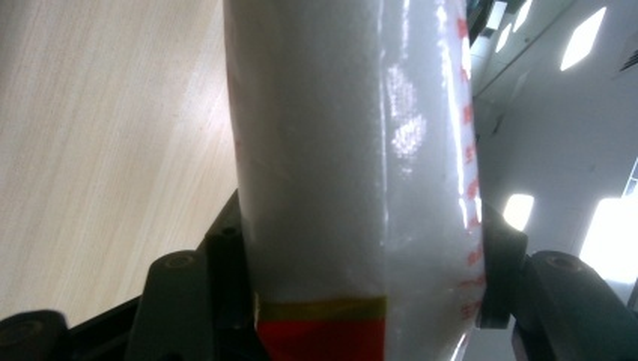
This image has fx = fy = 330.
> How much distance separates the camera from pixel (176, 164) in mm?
264 mm
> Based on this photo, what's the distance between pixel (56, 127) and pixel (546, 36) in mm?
4792 mm
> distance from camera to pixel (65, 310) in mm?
207 mm
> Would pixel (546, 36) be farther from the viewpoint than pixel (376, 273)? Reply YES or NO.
YES
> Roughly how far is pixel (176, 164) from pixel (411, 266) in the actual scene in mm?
239 mm
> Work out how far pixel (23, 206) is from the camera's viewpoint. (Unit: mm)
158 mm
